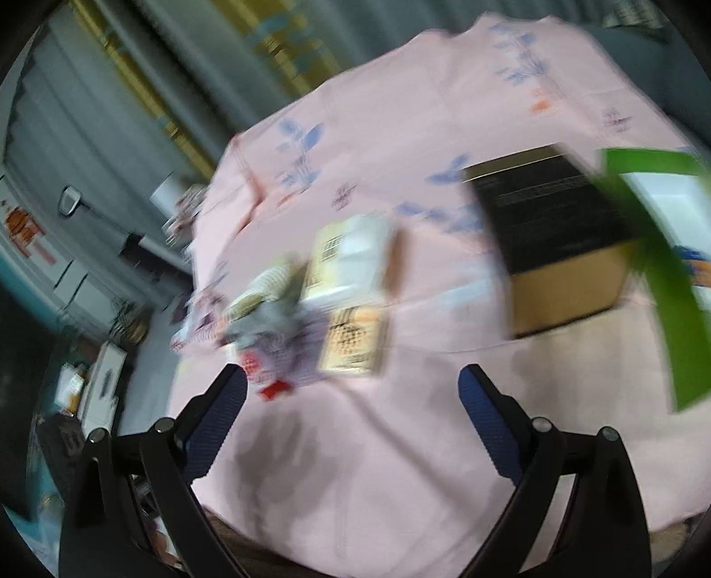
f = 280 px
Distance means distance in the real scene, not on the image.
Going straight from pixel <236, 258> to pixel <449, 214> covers 45.6 centimeters.
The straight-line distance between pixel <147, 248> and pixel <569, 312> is 150.9 centimeters.
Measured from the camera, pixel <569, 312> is 17.5 centimeters away.
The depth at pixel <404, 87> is 46.5 centimeters.
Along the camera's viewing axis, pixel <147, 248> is 106.5 centimeters out.
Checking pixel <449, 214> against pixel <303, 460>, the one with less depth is pixel <303, 460>.
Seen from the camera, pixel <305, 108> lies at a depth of 54.2 centimeters.
